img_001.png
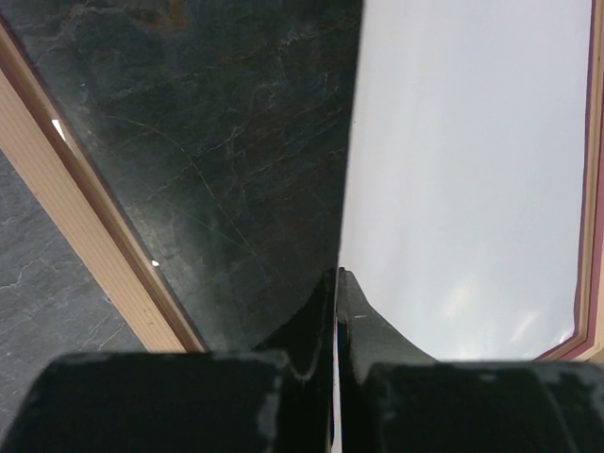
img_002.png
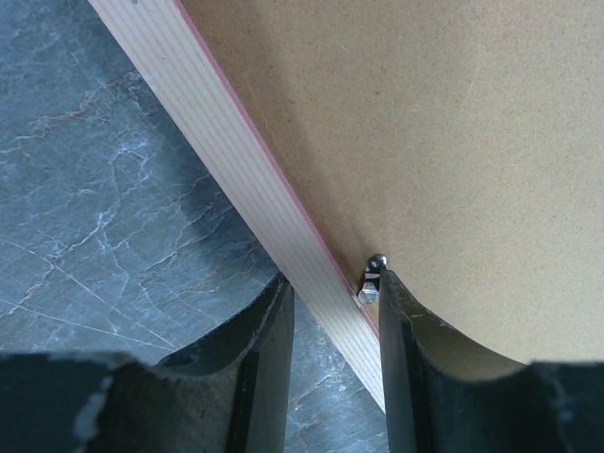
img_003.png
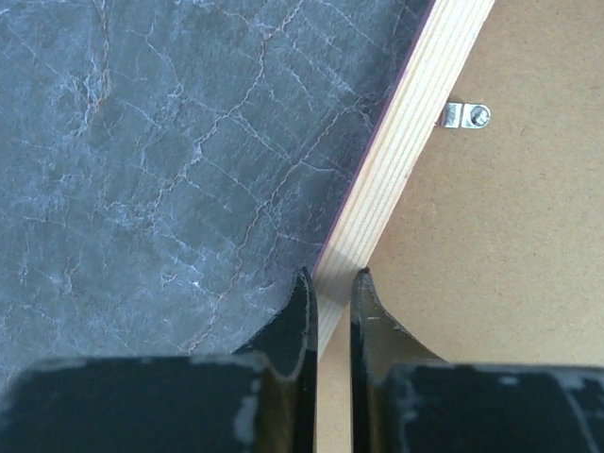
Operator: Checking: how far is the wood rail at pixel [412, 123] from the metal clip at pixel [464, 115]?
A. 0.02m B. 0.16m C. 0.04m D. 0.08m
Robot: A
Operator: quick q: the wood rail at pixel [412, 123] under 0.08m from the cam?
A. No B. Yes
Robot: A
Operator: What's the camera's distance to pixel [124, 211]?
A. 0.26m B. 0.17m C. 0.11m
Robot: B
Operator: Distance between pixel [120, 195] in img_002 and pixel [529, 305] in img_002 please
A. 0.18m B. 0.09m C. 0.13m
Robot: A
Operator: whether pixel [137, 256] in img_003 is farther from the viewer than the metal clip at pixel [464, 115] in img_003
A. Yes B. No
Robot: A
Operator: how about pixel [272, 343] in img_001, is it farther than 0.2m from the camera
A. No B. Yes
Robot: A
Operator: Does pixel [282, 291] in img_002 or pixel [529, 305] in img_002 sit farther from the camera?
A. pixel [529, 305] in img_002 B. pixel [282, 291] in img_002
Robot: A
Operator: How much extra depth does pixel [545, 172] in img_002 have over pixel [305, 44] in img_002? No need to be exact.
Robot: 0.03m
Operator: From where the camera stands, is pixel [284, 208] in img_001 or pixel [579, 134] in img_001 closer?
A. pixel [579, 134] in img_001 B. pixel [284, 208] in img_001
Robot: B
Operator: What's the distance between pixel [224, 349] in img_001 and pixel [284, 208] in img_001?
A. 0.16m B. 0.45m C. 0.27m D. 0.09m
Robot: D
